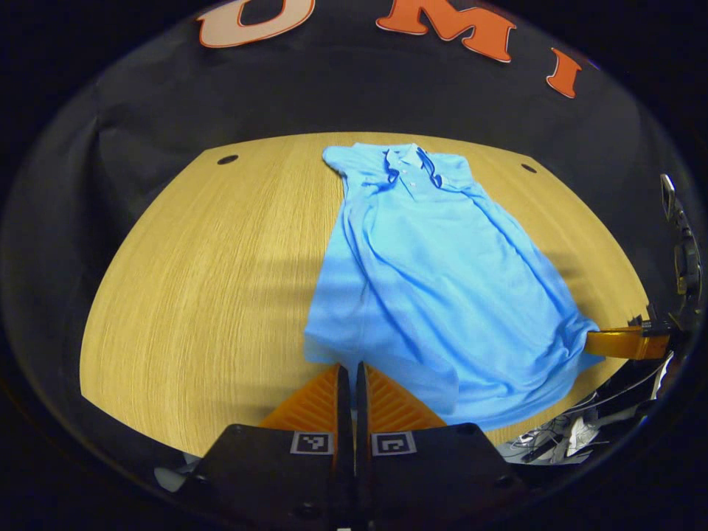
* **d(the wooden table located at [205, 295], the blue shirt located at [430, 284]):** 252 mm.
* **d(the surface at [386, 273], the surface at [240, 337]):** 168 mm.
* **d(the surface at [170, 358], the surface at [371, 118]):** 707 mm.
